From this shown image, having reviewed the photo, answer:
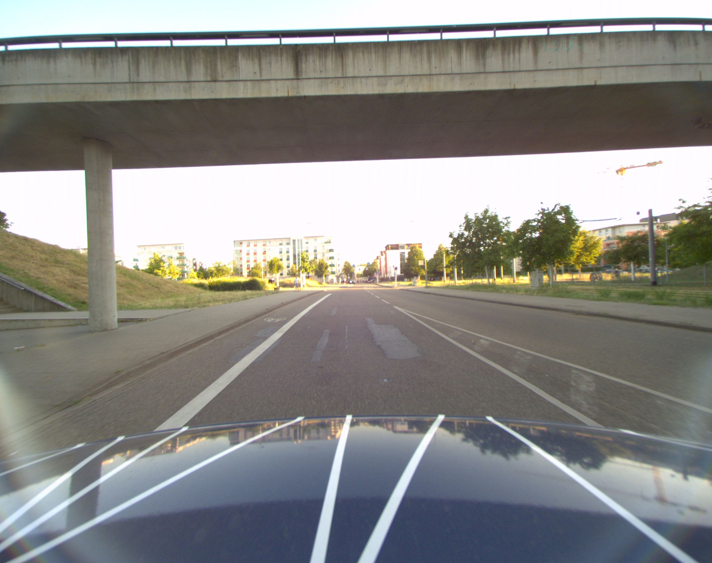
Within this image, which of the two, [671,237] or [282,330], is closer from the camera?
[282,330]

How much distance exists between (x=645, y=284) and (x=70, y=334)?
36.1m

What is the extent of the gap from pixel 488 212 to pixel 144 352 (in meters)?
28.5

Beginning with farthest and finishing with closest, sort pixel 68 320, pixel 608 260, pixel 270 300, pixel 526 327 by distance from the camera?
pixel 608 260 > pixel 270 300 > pixel 68 320 > pixel 526 327

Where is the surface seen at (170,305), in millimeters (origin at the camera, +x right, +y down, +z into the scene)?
(-10911, 1372, 15765)

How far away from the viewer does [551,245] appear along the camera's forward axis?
686 inches

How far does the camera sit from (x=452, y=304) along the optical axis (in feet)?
50.2

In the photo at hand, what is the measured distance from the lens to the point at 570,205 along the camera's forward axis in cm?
1736

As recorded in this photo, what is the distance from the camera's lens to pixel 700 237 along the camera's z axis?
22.0 m

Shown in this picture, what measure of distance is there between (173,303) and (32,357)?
11.5 meters

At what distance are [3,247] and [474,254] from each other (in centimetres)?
3348

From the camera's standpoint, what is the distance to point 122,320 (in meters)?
10.2

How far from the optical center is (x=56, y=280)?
579 inches

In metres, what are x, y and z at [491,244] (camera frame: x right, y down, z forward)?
(12.56, -3.46, 25.65)

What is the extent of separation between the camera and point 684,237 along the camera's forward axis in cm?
2202

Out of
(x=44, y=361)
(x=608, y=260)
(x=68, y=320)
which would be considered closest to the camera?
(x=44, y=361)

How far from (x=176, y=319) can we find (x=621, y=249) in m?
38.6

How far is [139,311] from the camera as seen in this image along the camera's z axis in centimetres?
1293

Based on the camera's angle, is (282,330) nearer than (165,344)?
No

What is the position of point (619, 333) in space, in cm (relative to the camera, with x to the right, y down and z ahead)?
(702, 138, 745)

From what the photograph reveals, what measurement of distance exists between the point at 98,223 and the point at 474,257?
84.8ft

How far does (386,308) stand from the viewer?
1350 centimetres

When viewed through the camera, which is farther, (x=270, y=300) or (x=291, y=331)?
(x=270, y=300)
